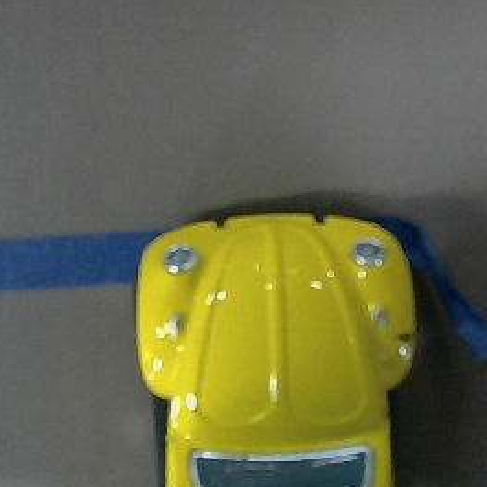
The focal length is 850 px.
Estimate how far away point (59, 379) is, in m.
0.169
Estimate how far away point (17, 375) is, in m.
0.168
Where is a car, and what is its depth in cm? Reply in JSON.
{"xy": [278, 320], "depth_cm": 14.0}
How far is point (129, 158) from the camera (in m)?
0.155
